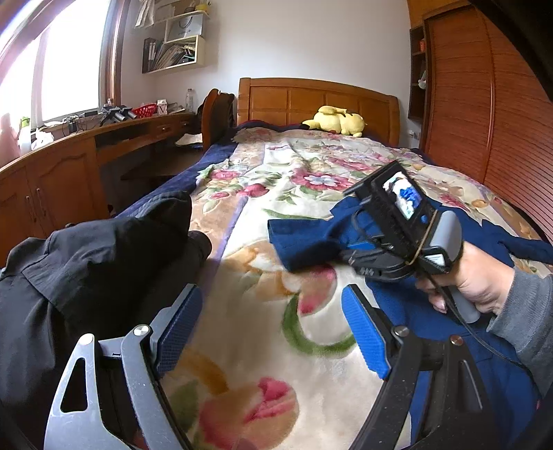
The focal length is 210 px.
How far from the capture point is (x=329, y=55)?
1.282 meters

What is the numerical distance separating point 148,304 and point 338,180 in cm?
60.8

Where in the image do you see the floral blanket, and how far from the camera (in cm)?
(304, 172), 66.5 cm

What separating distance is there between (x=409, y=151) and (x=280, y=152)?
1086 millimetres

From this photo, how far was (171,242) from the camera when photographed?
0.685ft

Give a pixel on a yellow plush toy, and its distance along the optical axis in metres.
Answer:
(334, 118), 1.305 metres

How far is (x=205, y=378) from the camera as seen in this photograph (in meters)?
0.152

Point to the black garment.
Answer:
[86, 263]

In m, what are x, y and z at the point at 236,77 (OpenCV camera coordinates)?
(-0.295, -1.297, 1.427)

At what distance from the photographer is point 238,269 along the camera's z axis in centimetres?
28.6

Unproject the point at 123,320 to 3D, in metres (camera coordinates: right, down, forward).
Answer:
(-0.124, 0.073, 0.137)

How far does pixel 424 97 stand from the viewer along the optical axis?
1190mm

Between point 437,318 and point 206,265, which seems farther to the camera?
point 206,265

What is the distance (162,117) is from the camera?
1138 mm

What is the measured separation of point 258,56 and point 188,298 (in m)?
1.932

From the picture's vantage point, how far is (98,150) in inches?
26.83

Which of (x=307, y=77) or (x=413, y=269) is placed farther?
(x=307, y=77)

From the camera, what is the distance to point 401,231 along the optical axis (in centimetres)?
17.7

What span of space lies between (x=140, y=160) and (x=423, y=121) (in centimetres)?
203.8

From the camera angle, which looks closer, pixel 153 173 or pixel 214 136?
pixel 153 173
